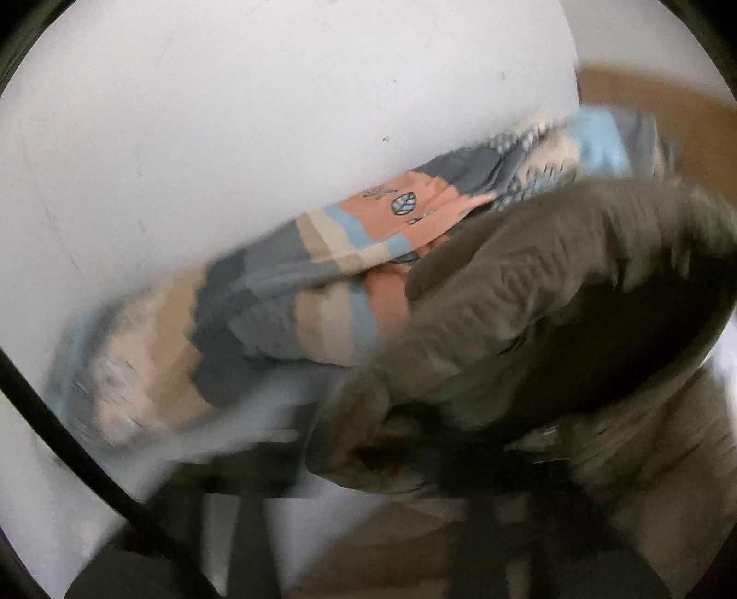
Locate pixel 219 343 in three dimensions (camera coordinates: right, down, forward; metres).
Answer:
(-0.188, 0.044, 0.325)

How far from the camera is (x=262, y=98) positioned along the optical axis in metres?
0.507

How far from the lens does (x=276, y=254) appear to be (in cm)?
39.0

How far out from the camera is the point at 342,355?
33.6 centimetres

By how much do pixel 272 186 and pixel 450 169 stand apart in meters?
0.444

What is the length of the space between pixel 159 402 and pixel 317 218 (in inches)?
15.86

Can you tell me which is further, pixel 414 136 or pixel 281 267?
pixel 414 136

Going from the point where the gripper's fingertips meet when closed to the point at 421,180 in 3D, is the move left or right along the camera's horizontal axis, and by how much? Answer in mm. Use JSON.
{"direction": "right", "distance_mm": 92}

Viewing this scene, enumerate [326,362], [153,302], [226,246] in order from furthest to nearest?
[226,246] → [153,302] → [326,362]

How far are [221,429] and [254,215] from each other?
0.543 m

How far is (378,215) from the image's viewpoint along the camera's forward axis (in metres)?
0.408

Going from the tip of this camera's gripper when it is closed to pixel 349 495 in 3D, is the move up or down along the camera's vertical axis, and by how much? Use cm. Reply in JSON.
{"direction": "down", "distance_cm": 15.3}

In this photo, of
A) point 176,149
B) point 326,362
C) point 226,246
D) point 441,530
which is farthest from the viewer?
point 226,246

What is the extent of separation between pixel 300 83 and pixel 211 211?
0.400 metres

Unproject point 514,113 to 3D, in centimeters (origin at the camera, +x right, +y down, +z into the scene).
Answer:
(45.6, -60.7, 63.8)

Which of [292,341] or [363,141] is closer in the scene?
[292,341]

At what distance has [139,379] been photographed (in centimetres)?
32.2

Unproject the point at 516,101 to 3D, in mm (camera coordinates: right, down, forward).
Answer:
(461, -644, 613)

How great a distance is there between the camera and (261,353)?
0.356m

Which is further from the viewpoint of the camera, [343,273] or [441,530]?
[343,273]

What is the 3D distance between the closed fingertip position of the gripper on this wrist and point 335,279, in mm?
229

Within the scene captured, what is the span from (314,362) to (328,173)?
50.1 centimetres

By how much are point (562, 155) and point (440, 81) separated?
0.423m

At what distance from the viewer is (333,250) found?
0.369 metres

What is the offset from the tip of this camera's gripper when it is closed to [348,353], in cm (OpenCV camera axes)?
(-2.2, 1.8, 20.1)

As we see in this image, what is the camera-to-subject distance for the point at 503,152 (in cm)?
40.0

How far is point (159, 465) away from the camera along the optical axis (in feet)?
0.981
